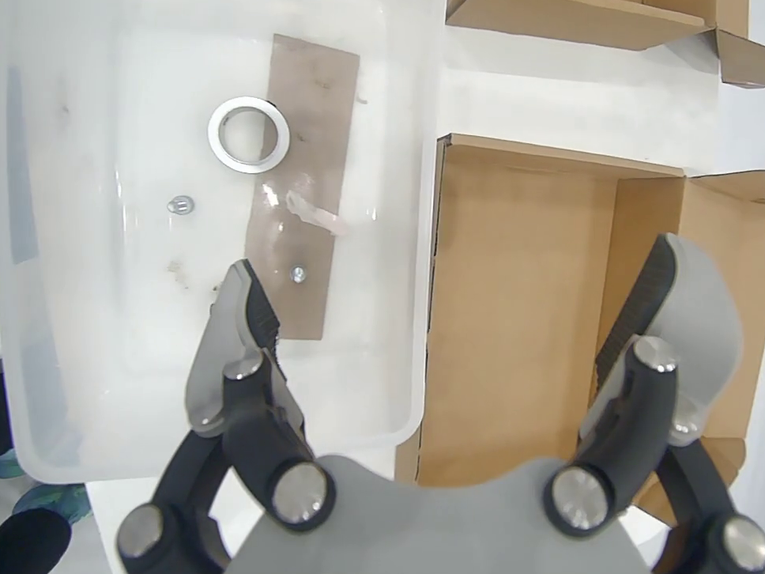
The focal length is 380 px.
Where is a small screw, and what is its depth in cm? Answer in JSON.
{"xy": [298, 273], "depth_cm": 27.8}
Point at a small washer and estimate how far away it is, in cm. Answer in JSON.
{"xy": [181, 207], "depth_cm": 24.4}
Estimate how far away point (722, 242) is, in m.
0.389
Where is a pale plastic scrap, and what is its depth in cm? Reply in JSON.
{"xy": [318, 217], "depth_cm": 27.8}
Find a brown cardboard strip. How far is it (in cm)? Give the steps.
Location: (304, 186)
Edge pixels: (281, 336), (322, 46)
Apparent span = √((322 - 281)² + (336 - 46)²) = 293 px
Actual span ≈ 21.2 cm
Depth = focal length · actual span / apparent span = 380 · 21.2 / 293 = 27.5 cm
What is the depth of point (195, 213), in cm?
25.0
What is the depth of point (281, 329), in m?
0.278
